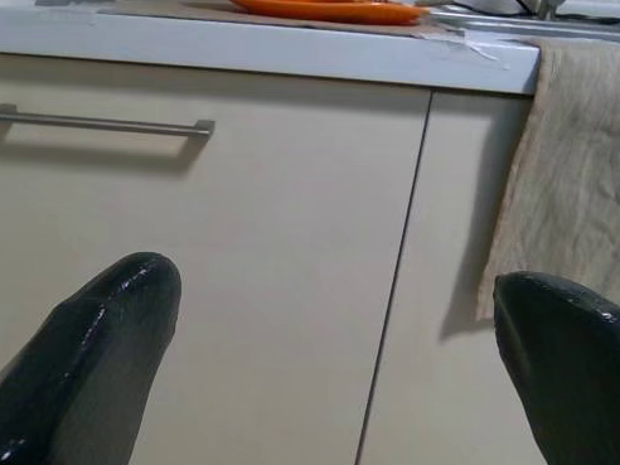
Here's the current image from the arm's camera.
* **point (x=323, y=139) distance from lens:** 18 in
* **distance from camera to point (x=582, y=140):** 17 in
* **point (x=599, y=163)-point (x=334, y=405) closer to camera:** point (x=599, y=163)
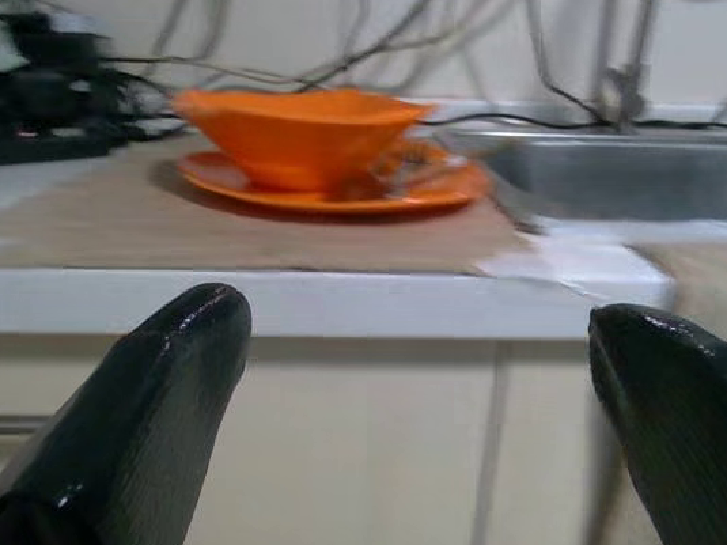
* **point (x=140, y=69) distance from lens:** 29 in
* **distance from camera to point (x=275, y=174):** 15 in
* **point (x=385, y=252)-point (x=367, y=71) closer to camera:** point (x=385, y=252)
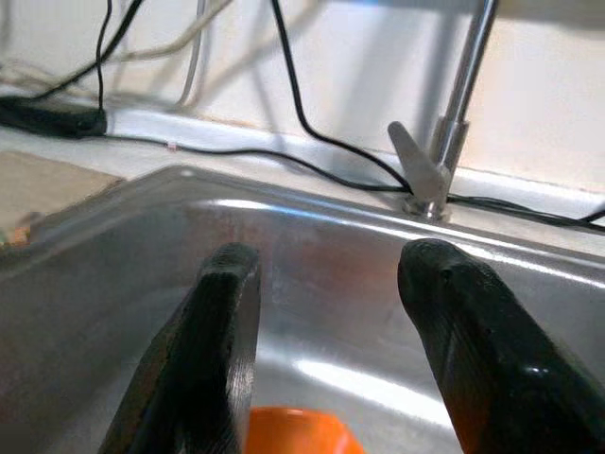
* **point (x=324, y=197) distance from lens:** 14 in
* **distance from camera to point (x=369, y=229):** 13 in
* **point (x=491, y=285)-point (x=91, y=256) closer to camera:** point (x=491, y=285)
